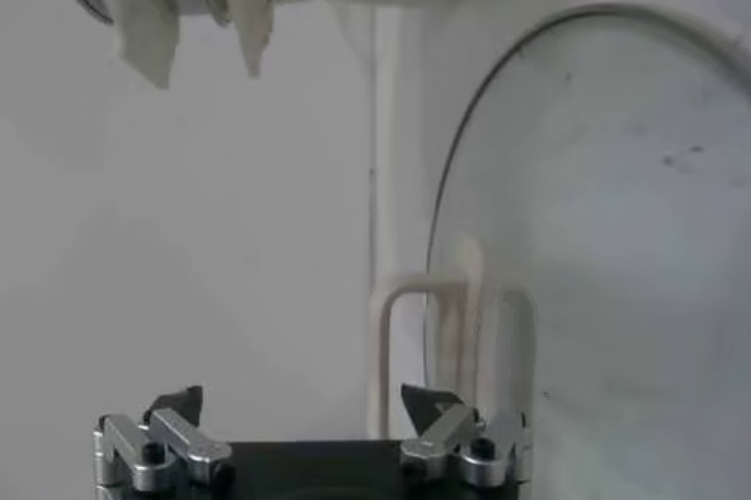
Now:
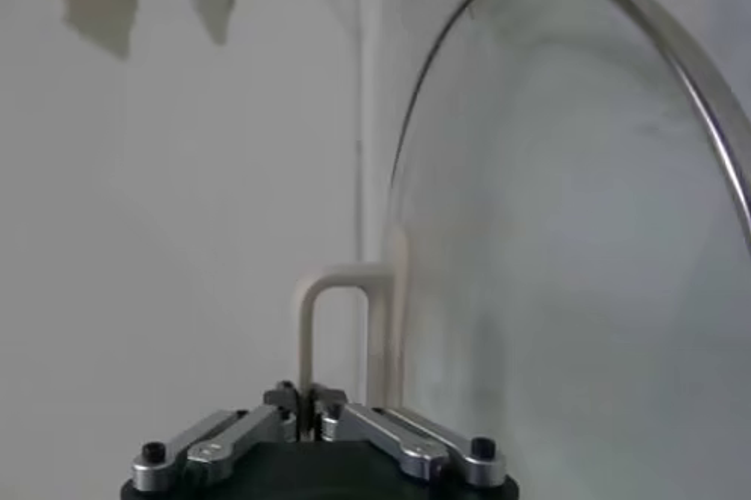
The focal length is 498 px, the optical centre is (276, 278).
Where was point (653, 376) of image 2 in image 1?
[670, 380]
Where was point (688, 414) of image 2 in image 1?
[703, 412]
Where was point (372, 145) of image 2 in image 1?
[388, 173]
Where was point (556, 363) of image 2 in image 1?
[578, 373]
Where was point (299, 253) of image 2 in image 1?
[314, 275]
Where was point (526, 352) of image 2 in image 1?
[548, 364]
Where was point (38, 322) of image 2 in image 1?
[57, 338]
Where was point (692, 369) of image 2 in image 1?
[706, 372]
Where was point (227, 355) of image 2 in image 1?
[241, 374]
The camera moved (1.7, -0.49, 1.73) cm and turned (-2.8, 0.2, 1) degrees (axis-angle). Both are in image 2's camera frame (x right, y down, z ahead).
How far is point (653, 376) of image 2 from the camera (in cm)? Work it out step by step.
In image 1: (670, 380)
Lens distortion: small
Corrected for the turn = (670, 380) rotated by (2.8, -0.2, -1) degrees = (665, 348)
Disparity in y = 348 - 376 = -28 px
Pixels from centre = 348 - 278 = 70 px
Depth = (focal length · move down - pixels from centre · move ahead) / disparity = (498 · (-0.49) - 70 · 1.73) / (-28) = (-244.02 - 121.1) / (-28) = -365.12 / (-28) = 13.0 cm
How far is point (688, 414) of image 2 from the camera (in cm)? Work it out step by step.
In image 1: (703, 412)
Lens distortion: small
Corrected for the turn = (703, 412) rotated by (2.8, -0.2, -1) degrees = (697, 379)
Disparity in y = 379 - 414 = -35 px
Pixels from centre = 379 - 278 = 101 px
Depth = (focal length · move down - pixels from centre · move ahead) / disparity = (498 · (-0.49) - 101 · 1.73) / (-35) = (-244.02 - 174.73) / (-35) = -418.75 / (-35) = 12.0 cm
